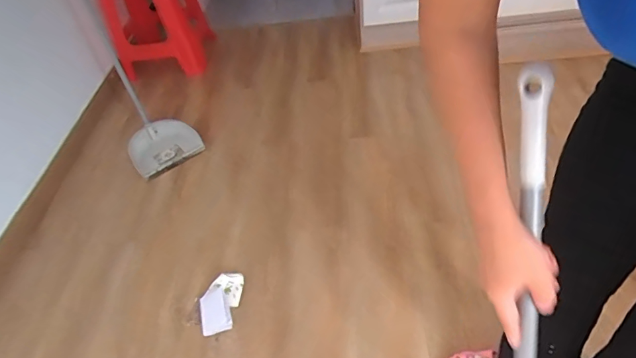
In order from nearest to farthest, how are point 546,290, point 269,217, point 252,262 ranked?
1. point 546,290
2. point 252,262
3. point 269,217

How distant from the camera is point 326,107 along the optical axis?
1.81m

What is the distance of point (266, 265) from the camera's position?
1.21 m

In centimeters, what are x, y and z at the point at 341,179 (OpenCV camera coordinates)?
(8.2, 0.3, 145.6)

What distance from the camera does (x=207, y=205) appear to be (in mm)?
1396

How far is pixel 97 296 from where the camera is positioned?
1173mm

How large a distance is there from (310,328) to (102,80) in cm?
147.1

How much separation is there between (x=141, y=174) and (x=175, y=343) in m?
0.69

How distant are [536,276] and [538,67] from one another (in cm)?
19.0

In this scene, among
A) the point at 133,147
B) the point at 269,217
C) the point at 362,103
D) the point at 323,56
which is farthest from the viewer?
the point at 323,56

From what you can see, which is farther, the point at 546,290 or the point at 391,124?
the point at 391,124

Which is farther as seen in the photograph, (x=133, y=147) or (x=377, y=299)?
(x=133, y=147)

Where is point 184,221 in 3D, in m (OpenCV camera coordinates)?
(-0.434, 0.137, 1.353)

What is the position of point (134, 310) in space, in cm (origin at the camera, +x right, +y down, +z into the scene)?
(-49.9, 35.7, 113.1)

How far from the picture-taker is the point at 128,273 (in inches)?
47.73

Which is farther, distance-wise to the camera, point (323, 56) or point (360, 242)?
point (323, 56)

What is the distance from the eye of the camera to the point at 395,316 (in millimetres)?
1063

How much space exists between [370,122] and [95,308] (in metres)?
1.13

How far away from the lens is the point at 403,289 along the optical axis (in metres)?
1.11

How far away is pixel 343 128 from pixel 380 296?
0.77m

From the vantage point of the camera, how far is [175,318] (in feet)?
3.63

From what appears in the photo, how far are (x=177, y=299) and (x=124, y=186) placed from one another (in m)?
0.56

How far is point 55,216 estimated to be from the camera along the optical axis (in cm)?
135.0
